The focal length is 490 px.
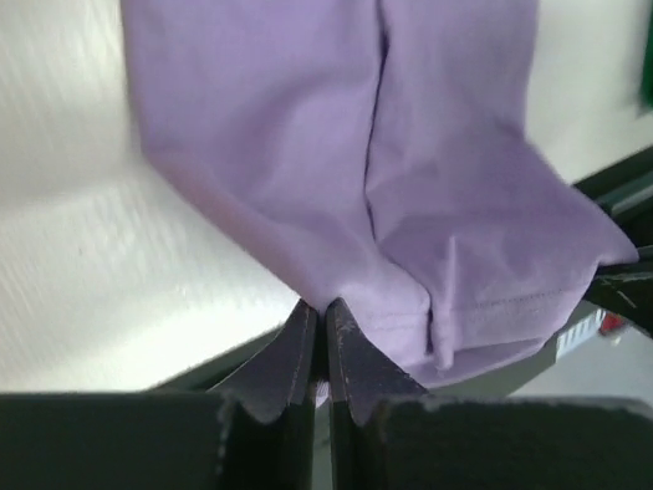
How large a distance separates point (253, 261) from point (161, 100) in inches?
3.58

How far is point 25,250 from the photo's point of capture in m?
0.197

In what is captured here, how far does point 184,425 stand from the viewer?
0.032 metres

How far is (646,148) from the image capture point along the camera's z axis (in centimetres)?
39.2

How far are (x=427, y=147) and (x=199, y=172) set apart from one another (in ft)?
0.410

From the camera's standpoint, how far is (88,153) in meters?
0.196

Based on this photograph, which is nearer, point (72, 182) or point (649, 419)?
point (649, 419)

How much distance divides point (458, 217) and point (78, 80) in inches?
7.02

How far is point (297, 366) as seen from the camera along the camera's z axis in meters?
0.090

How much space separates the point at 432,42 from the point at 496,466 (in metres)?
0.253

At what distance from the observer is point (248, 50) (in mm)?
209

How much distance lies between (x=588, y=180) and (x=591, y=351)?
17.8cm

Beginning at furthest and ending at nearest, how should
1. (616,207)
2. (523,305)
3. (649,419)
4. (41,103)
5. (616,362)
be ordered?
1. (616,362)
2. (616,207)
3. (523,305)
4. (41,103)
5. (649,419)

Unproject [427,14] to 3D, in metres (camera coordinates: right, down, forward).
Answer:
(0.050, -0.115, 0.243)

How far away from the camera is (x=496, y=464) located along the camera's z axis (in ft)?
0.099

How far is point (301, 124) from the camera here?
0.225 meters

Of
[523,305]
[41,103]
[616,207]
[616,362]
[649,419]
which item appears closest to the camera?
[649,419]

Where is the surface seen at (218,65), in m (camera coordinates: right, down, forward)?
(-0.046, -0.075, 0.205)

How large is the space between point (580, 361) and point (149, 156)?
42.2 cm

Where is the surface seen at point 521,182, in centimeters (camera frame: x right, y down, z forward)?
(10.5, -3.4, 26.3)

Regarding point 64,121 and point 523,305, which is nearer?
point 64,121

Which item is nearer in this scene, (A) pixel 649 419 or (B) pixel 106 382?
(A) pixel 649 419

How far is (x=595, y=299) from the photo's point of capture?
23.2cm
